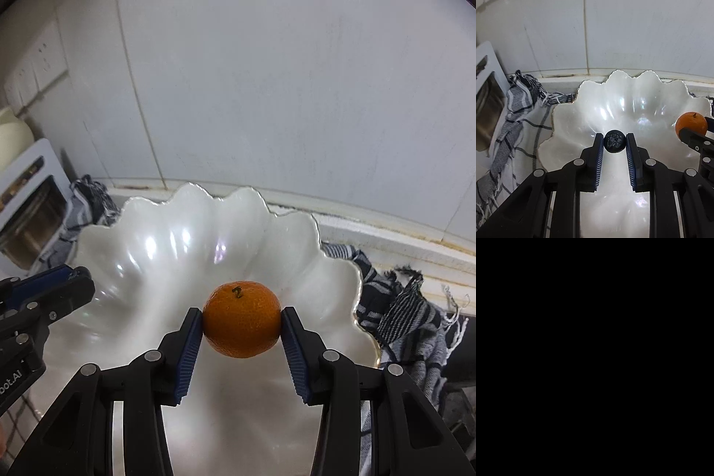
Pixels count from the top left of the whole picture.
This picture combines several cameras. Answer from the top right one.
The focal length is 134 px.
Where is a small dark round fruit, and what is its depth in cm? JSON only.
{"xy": [615, 141], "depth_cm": 11.5}
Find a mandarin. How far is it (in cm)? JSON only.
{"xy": [691, 121], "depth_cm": 14.7}
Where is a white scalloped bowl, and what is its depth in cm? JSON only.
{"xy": [633, 94], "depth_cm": 24.1}
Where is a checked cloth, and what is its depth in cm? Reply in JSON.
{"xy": [514, 120], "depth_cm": 20.0}
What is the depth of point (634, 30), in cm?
19.3
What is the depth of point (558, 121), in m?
0.17
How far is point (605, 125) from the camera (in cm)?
21.9
